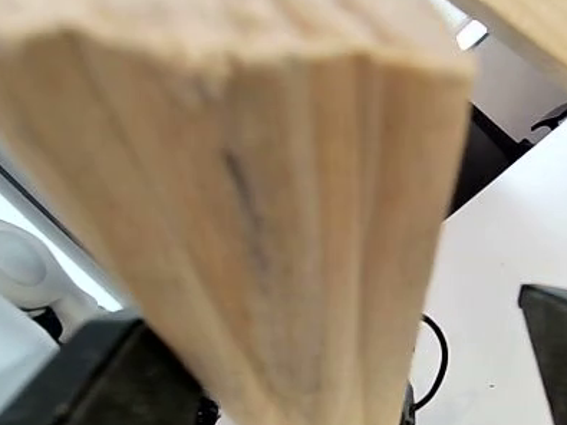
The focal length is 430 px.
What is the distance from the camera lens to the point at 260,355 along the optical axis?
0.232ft

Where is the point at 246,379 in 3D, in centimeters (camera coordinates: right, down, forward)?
(-0.7, 2.9, 7.5)

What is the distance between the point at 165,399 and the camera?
0.237 feet

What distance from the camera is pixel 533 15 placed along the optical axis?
149mm

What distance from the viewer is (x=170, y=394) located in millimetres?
74

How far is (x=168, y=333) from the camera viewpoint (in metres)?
0.071

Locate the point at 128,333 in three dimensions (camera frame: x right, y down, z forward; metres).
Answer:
(-0.023, 0.018, 0.068)

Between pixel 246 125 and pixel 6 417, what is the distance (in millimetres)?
47

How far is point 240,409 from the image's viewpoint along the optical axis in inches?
3.31

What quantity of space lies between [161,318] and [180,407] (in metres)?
0.019

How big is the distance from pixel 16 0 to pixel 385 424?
0.321ft

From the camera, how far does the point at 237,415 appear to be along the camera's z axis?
0.285 ft

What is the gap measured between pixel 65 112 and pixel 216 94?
0.054 ft

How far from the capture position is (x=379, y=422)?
0.308 feet

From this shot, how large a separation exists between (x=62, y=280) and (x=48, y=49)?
367 mm

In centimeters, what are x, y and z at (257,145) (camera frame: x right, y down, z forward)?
(-0.3, -0.7, 5.2)

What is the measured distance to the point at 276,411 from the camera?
3.20 inches
